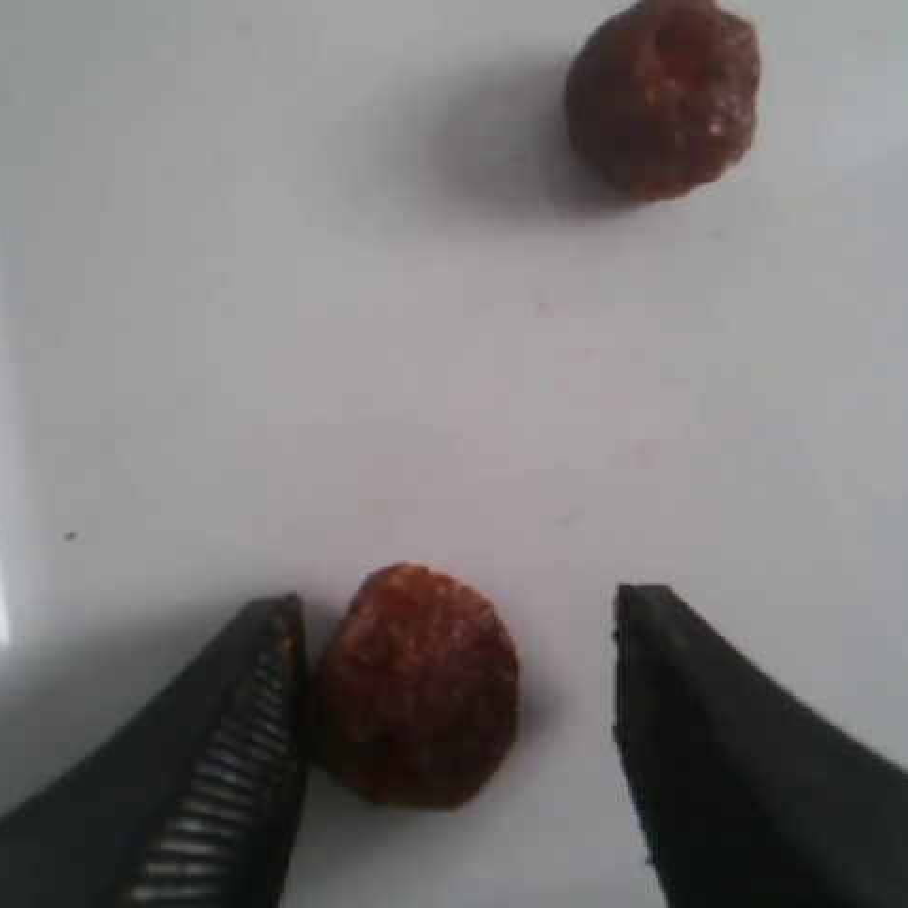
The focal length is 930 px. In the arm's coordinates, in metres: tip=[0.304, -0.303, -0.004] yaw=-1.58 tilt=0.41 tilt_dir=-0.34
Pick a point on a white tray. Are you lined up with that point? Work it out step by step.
White tray: at (244, 297)
Spot straight below the gripper: (459, 659)
Gap right in the picture ≈ -0.028 m
Gap up in the picture ≈ 0.049 m
Picture right, in the arm's axes = (cos(yaw), sin(yaw)) = (cos(-1.58), sin(-1.58)) = (-0.009, -1.000)
Picture up, in the arm's axes = (-sin(yaw), cos(yaw)) = (1.000, -0.009)
Move = gap right · picture right + gap up · picture up = -0.028 · (-0.009, -1.000) + 0.049 · (1.000, -0.009) = (0.049, 0.028) m
New position = tip + move = (0.304, -0.303) + (0.049, 0.028) = (0.353, -0.275) m
Distance to move = √(0.049² + 0.028²) = 0.056 m
Lined up (within 0.02 m)? 0.056 ≥ 0.02, so no
